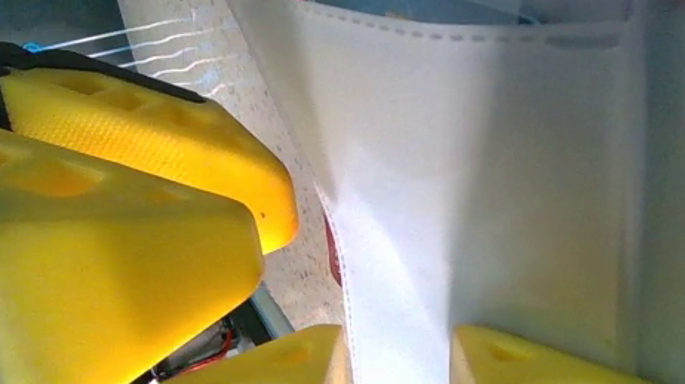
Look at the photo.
Would the stitched pocket leaf at (461, 149) need to be nudged right or left to be horizontally centred in the image? Answer in JSON.
Answer: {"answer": "left"}
Which vertical direction in the image takes the gripper toward the stitched pocket leaf at (461, 149), down or up? Answer in JSON.
Answer: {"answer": "up"}
